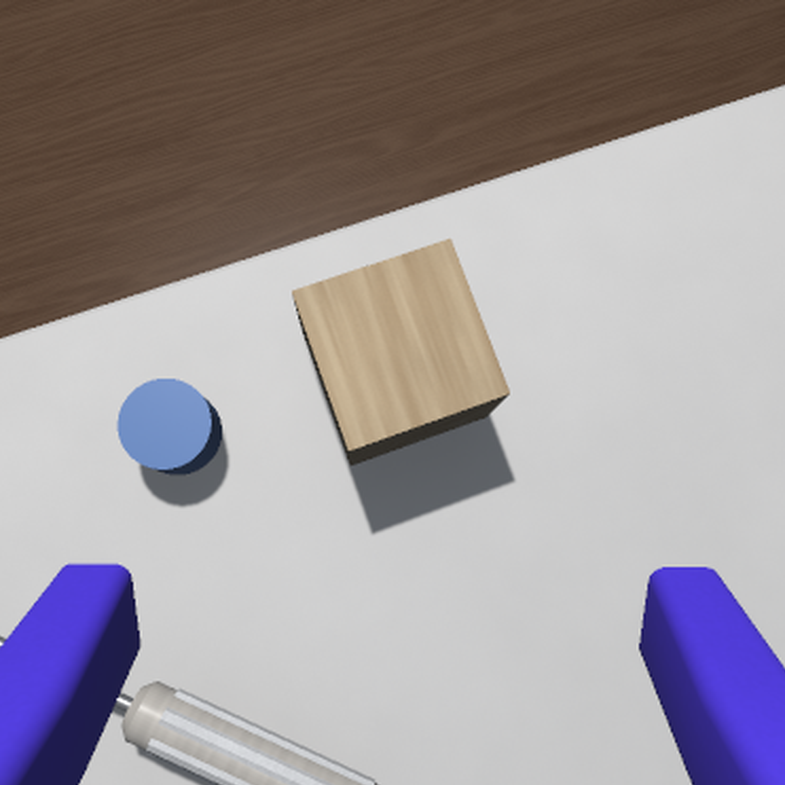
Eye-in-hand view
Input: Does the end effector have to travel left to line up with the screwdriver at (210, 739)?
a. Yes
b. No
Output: a
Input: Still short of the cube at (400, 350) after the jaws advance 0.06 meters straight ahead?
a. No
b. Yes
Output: b
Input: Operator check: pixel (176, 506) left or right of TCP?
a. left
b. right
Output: a
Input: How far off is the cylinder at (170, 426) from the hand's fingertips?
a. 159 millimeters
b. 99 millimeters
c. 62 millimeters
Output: a
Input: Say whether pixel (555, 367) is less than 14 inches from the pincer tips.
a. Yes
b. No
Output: a
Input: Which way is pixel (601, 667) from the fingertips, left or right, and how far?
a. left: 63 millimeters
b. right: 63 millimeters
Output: b
